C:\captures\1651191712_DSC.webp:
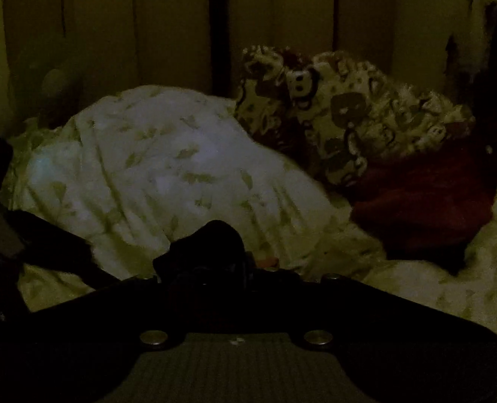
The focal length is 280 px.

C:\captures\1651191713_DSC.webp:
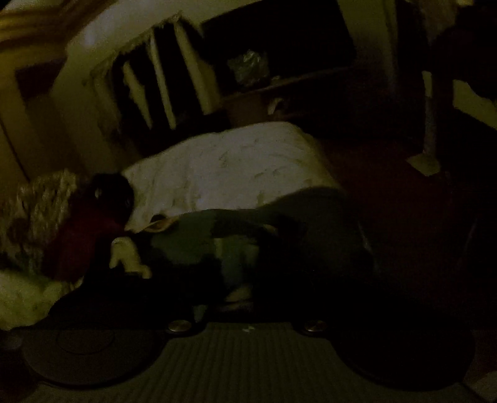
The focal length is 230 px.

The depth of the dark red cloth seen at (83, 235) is 24.0 in.
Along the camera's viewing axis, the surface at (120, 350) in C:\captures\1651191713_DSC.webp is 1.8 in out.
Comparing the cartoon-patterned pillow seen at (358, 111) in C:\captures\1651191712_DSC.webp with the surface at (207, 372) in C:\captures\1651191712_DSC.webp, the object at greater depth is the cartoon-patterned pillow seen at (358, 111) in C:\captures\1651191712_DSC.webp.
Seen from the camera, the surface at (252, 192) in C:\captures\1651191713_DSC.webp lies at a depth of 21.0 in.
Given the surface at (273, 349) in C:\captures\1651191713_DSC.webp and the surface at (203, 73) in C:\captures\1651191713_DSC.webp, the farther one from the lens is the surface at (203, 73) in C:\captures\1651191713_DSC.webp.
